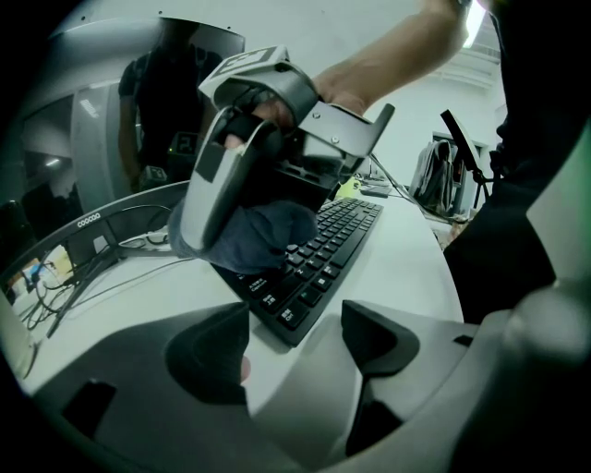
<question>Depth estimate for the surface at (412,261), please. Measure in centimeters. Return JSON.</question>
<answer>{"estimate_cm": 17.2}</answer>
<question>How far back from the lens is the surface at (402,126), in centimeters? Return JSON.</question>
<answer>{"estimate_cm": 170.4}</answer>
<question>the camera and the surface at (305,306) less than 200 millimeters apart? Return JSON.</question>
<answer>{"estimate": true}</answer>
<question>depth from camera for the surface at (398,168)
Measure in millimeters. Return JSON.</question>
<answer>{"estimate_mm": 2029}</answer>
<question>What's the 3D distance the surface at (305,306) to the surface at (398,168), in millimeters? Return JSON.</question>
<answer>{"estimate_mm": 2929}</answer>
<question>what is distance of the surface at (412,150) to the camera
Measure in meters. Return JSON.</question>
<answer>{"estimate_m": 1.793}</answer>
